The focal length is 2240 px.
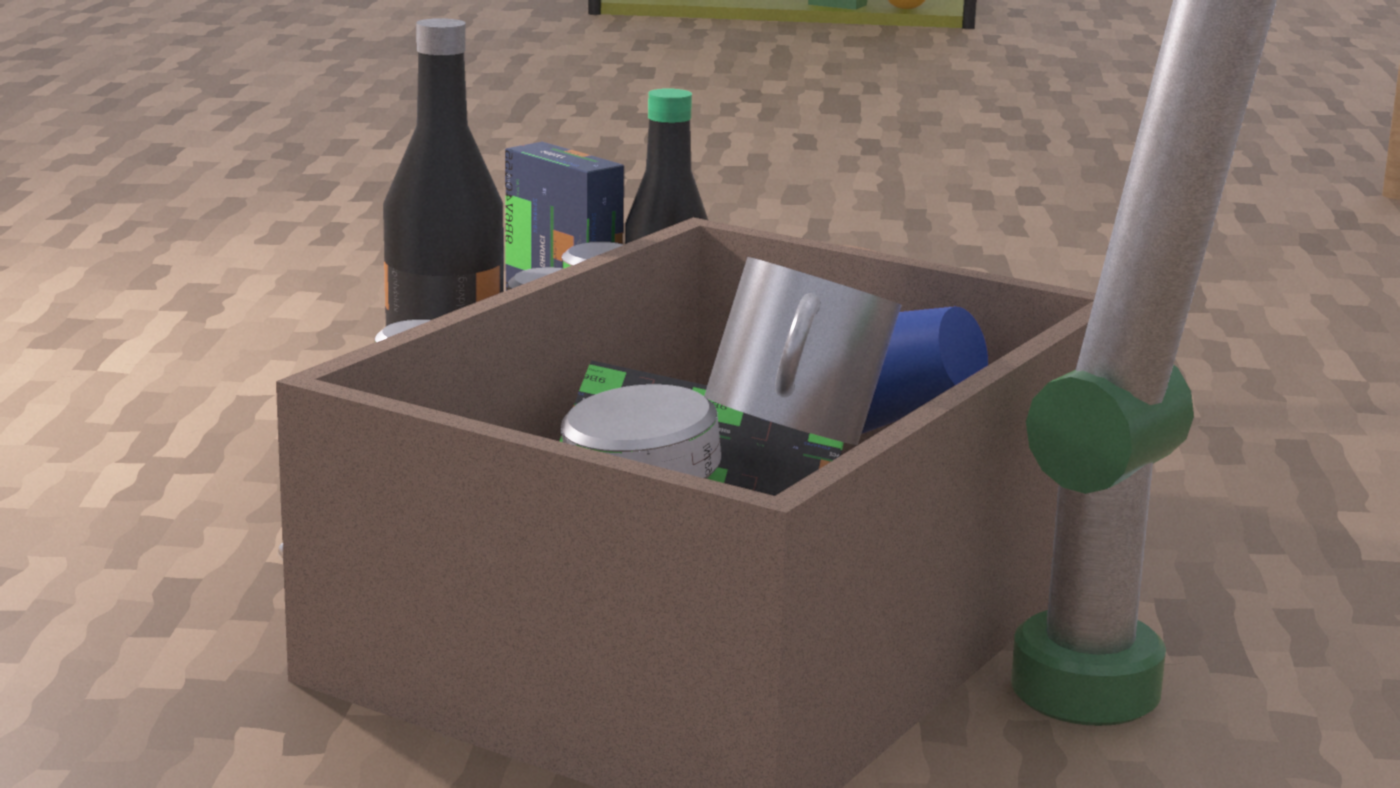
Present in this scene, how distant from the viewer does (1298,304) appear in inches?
74.72

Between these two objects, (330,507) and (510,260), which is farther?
(510,260)

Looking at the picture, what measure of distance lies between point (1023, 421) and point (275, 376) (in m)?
0.663

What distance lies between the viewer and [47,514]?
1404 millimetres

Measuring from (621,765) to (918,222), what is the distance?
1.114 meters

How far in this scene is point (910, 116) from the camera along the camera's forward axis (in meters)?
2.556

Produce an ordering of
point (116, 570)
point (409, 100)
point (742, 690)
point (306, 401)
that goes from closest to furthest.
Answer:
1. point (742, 690)
2. point (306, 401)
3. point (116, 570)
4. point (409, 100)

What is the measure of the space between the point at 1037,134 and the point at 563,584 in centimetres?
152.5

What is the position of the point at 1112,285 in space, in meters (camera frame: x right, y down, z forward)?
(0.204, -0.054, 1.109)

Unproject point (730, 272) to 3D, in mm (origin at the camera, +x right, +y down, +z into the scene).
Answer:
(20, -78, 1442)

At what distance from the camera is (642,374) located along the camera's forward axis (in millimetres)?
1324

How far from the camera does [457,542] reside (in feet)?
3.624

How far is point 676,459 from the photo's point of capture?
1.184 meters

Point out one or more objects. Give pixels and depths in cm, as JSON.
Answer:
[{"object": "mug", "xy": [802, 351], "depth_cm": 116.0}]

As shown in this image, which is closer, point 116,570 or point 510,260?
point 116,570

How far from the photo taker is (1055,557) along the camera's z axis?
46.30 inches

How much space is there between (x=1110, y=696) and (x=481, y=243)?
1.607ft

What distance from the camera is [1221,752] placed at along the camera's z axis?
114.9 cm
